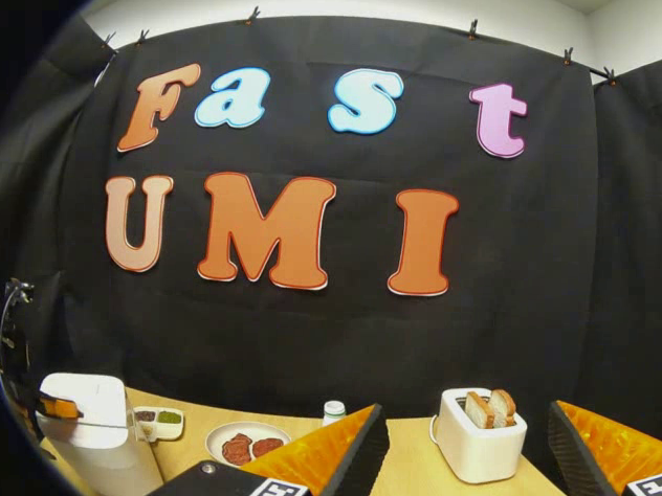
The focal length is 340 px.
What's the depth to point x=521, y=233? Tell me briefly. The distance from the camera to point x=521, y=233 is 85.1 centimetres.
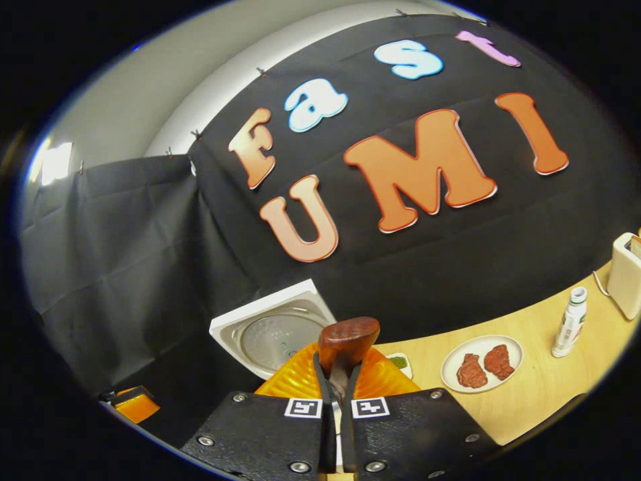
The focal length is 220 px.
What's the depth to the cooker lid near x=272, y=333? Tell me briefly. The distance from the camera to the cooker lid near x=272, y=333 is 33.7 centimetres.
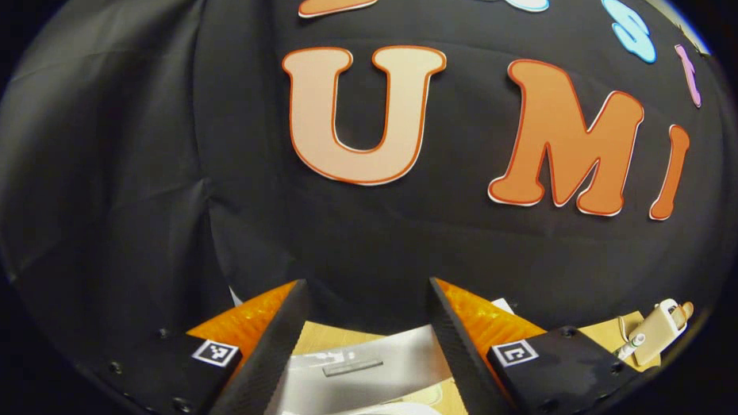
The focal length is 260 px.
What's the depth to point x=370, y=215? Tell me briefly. The distance from the camera to point x=370, y=215 is 51.2 centimetres.
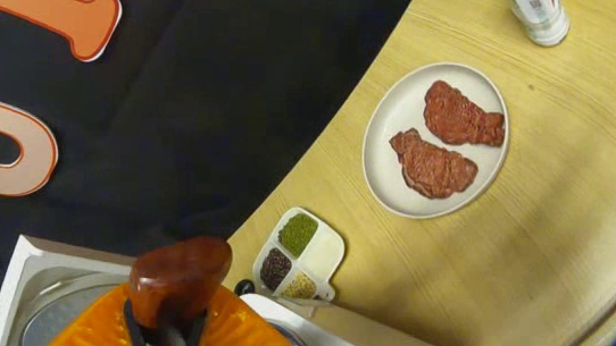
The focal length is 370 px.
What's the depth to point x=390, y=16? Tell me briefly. The distance from the camera to point x=390, y=16 is 64.4 centimetres.
